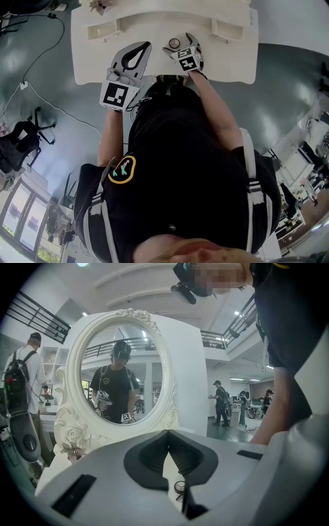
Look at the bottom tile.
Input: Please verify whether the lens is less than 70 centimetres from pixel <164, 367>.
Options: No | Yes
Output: Yes
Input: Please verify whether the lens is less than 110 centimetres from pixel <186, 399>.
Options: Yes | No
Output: Yes
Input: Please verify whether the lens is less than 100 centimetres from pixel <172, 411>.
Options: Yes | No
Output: Yes
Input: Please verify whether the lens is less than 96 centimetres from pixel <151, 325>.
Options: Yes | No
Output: Yes
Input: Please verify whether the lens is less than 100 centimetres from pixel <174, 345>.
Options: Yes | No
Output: Yes
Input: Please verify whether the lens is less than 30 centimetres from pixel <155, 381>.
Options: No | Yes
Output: No
